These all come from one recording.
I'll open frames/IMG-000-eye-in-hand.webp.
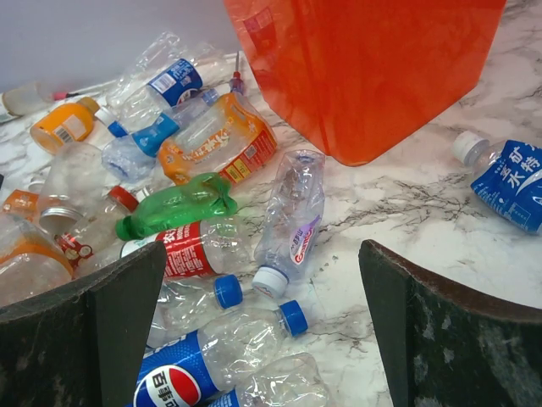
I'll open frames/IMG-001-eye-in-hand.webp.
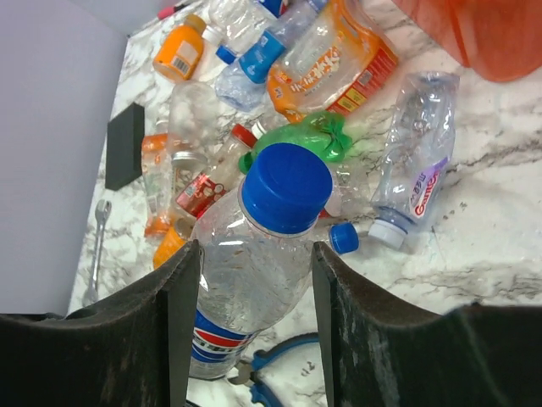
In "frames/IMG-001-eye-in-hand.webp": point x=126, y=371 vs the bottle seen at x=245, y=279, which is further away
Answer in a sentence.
I think the bottle seen at x=245, y=279.
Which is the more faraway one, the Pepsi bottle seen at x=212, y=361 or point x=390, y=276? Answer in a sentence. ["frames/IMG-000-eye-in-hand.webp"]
The Pepsi bottle seen at x=212, y=361 is further away.
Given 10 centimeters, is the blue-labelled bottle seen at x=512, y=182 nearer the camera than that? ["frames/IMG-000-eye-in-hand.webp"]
no
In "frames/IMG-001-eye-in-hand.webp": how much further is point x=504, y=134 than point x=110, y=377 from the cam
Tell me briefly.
About 23.7 centimeters further away.
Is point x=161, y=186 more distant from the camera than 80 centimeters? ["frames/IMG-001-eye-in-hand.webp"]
no
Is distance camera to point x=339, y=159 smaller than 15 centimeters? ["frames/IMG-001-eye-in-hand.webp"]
no
